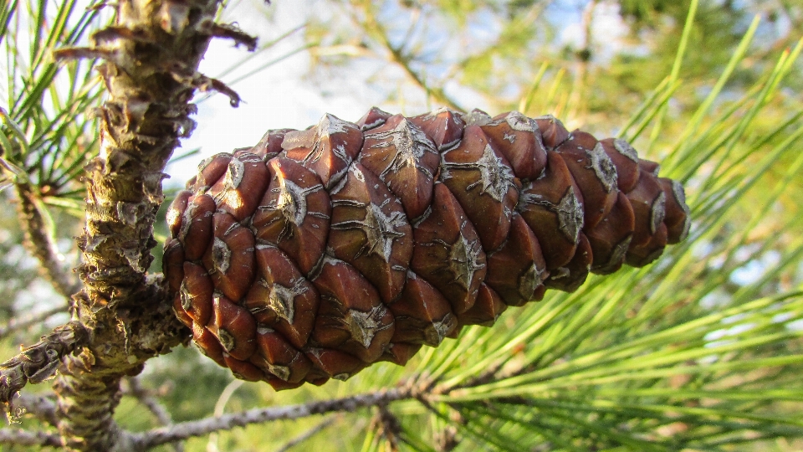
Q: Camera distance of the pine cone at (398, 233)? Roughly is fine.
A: 108 millimeters
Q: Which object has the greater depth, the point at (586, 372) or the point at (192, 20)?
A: the point at (586, 372)
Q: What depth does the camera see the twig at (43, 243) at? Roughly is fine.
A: 161 millimeters
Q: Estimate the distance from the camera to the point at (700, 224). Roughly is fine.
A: 157 millimeters
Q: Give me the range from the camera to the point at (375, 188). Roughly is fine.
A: 108 millimeters
